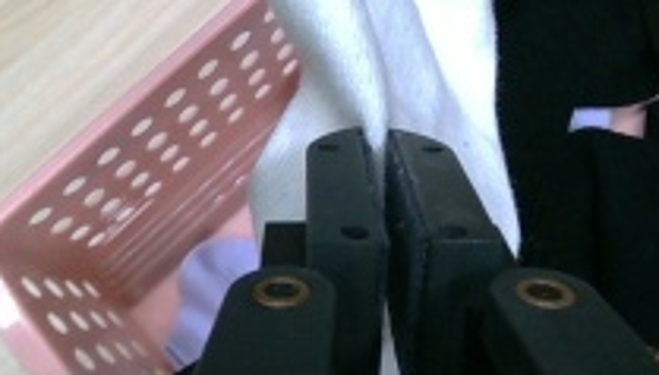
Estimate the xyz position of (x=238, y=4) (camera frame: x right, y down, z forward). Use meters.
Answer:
(-0.030, -0.061, 0.227)

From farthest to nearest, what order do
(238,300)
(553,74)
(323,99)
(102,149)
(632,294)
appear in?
1. (553,74)
2. (632,294)
3. (102,149)
4. (323,99)
5. (238,300)

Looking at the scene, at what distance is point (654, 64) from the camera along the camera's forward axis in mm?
288

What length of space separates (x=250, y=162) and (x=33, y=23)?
0.419ft

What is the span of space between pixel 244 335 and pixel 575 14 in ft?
0.875

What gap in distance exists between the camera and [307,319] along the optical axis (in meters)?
0.070

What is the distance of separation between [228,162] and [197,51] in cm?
7.9

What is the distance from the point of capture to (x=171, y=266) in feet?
0.958

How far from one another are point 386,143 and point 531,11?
20.5 cm

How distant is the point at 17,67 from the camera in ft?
1.045

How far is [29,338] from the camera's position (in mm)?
207

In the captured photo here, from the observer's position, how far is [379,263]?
8.4cm

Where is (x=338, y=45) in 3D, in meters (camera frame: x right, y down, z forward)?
(0.002, -0.024, 0.116)

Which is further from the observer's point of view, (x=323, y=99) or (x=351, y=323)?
(x=323, y=99)

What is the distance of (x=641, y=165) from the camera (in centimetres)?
26.7

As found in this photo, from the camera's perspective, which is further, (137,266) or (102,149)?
(137,266)

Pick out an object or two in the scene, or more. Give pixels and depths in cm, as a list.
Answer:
- basket (137, 171): 25.6 cm

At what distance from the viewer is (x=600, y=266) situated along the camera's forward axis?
0.848 ft
